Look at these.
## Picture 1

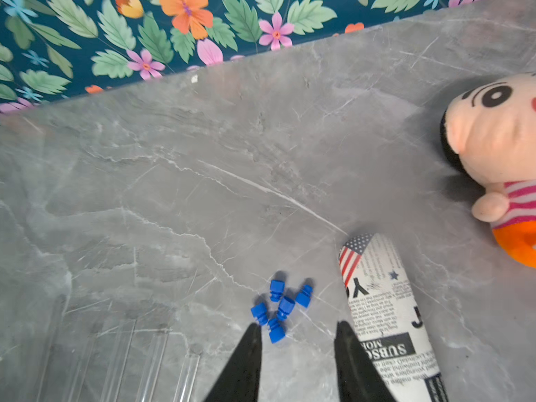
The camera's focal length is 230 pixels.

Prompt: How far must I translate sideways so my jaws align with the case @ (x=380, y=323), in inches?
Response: 3 to the right

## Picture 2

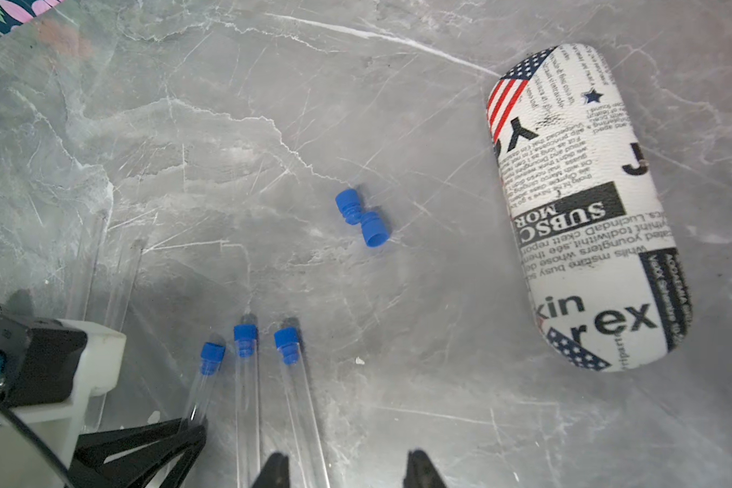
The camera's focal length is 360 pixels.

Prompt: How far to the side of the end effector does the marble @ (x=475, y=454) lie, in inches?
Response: 3 to the right

